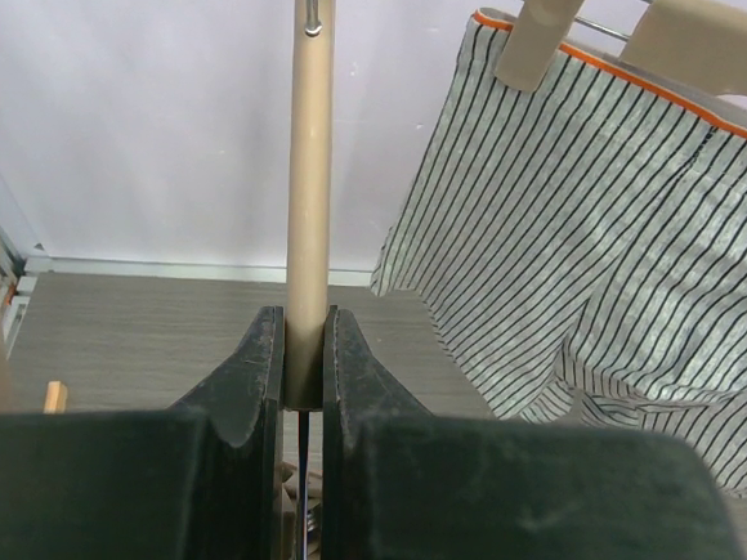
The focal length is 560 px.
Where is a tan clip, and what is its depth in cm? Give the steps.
Position in the image: (541, 16)
Edge pixels: (525, 3), (571, 26)
Size in pixels = sqrt((571 - 525)^2 + (26 - 3)^2) = 51 px
Physical size: about 2.0 cm
Depth = focal length * physical size / size in pixels = 560 * 2.0 / 51 = 22.0 cm
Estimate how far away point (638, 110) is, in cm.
23.2
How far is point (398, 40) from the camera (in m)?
0.457
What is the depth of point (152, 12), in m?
0.444
